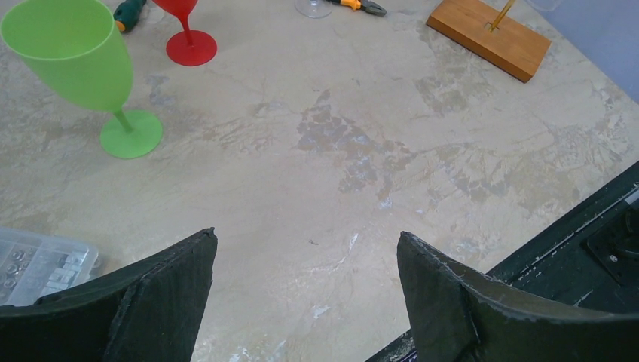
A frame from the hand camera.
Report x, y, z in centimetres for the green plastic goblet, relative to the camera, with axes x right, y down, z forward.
(-25.3, -14.4, 30.7)
